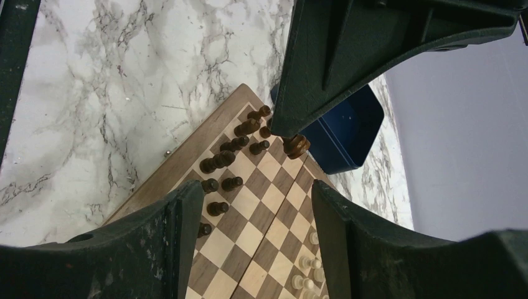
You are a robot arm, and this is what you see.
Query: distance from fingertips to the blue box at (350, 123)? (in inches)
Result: roughly 17.6 inches
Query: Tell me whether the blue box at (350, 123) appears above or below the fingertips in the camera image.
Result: above
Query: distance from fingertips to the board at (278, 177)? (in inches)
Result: roughly 8.4 inches
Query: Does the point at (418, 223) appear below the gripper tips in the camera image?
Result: yes
